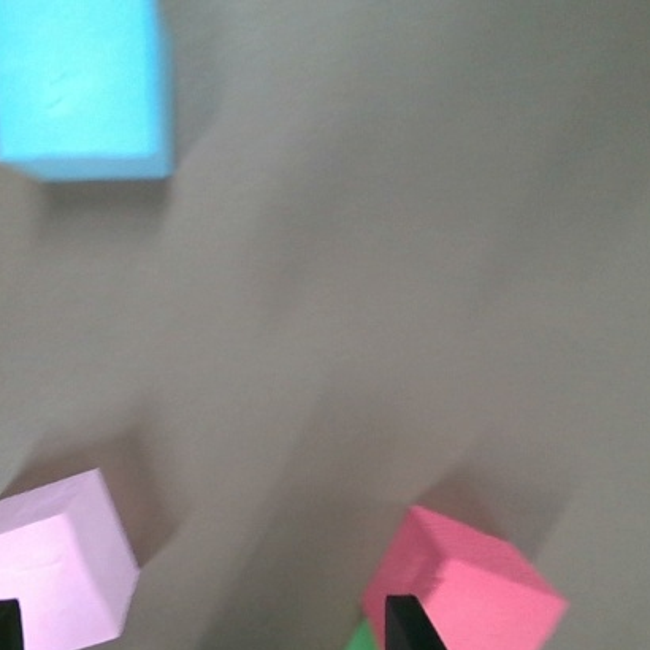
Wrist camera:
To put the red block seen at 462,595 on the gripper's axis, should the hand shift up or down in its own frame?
You'd move down.
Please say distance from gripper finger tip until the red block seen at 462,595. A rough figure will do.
15 cm in a straight line.
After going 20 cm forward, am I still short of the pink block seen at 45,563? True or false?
False.
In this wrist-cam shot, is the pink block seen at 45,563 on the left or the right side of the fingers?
I'd say left.
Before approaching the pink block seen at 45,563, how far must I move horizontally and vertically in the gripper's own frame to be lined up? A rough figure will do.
Move 7 cm left and 3 cm down.
